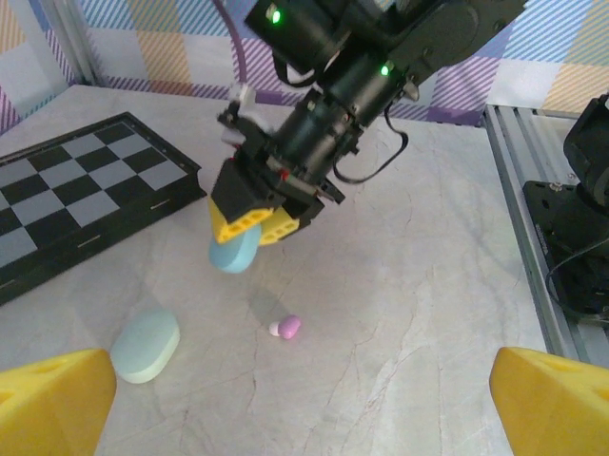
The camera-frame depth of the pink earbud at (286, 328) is 31.5 centimetres.
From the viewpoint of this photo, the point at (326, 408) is 28.1 centimetres away.
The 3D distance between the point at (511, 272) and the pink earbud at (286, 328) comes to 23.5 centimetres.
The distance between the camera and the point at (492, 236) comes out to 40.8 centimetres.
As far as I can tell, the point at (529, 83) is 58.7 centimetres from the camera.
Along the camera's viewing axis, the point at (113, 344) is 31.7 centimetres out.
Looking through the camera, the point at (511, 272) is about 37.3 centimetres away.
